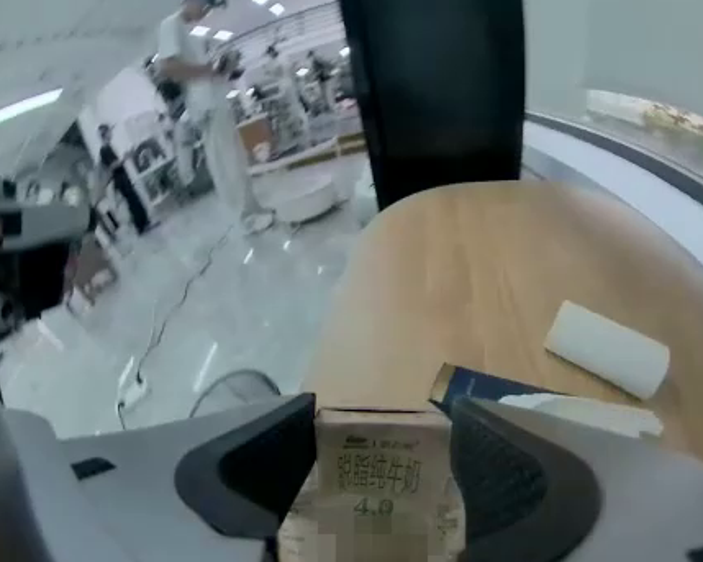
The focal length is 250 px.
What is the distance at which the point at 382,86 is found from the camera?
1.522 feet

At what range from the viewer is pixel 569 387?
0.481 feet

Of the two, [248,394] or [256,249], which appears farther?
[256,249]

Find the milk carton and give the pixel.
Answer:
(371,531)

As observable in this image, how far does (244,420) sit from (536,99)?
1575 mm

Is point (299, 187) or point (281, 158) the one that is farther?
point (299, 187)

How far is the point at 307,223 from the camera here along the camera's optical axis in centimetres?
161.9

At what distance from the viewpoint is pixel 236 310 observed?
1.140 metres

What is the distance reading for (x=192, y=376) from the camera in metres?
0.905

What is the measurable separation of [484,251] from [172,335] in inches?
55.87

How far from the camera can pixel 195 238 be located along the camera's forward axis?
2.142 meters

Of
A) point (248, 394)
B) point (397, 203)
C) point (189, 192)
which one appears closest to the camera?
point (397, 203)

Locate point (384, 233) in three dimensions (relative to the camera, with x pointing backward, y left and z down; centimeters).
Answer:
(-39.2, -5.2, -7.6)

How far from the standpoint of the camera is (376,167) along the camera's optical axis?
1.960 ft

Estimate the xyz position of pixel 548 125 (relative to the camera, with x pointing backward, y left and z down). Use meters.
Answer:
(-0.929, -0.994, -0.825)

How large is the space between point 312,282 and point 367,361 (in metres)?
0.918

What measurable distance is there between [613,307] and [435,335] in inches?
7.80

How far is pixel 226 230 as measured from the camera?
6.645 feet
